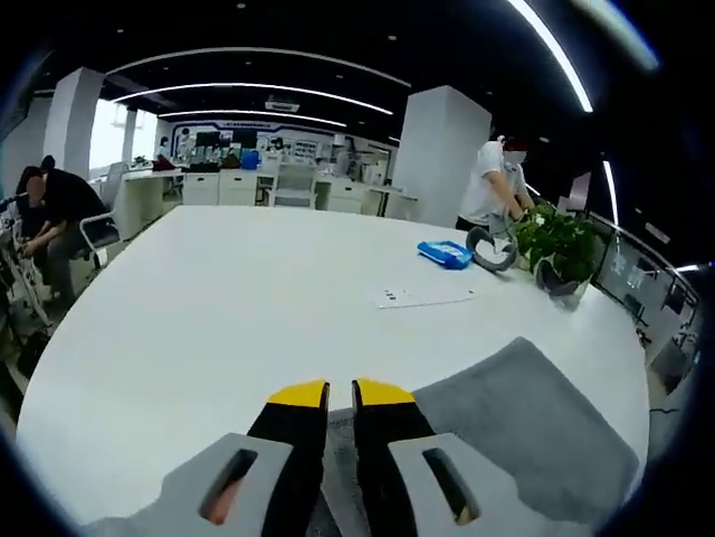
Comparing the white table at x=223, y=313 and the packet at x=444, y=254, the smaller distance from the camera belongs to the white table.
In camera coordinates, the spot at pixel x=187, y=299 has a depth of 25.2 centimetres.
Of the spot at pixel x=284, y=289 and the spot at pixel x=453, y=410, the shallower in depth is the spot at pixel x=453, y=410.
Going straight from the packet at x=444, y=254 to the white table at x=223, y=313 covers 49.5 centimetres.
Measured from the camera, the spot at pixel x=456, y=297 is 41.7 centimetres away.
The estimated depth of the spot at pixel x=263, y=156 from the camera is 268.3 centimetres.
